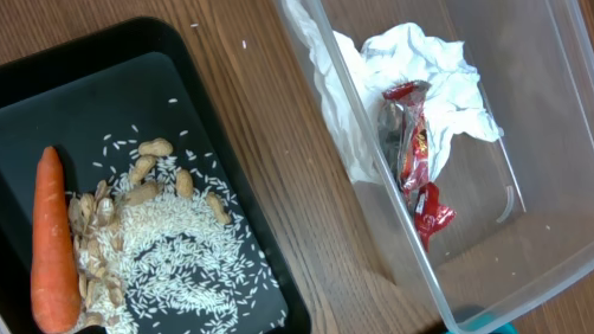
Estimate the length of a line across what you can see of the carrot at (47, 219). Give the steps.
True size ≈ 13.0 cm
Edges: (42, 153), (58, 333)
Apparent size = √((58 − 42)² + (333 − 153)²) = 181 px
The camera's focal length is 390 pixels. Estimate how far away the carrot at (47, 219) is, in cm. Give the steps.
Depth = focal length × true size ÷ apparent size = 390 × 13.0 ÷ 181 = 28.0 cm
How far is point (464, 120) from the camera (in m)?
0.348
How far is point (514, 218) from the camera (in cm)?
39.2
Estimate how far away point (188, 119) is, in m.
0.310
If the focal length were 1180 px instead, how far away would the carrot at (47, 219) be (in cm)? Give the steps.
Depth = focal length × true size ÷ apparent size = 1180 × 13.0 ÷ 181 = 84.8 cm
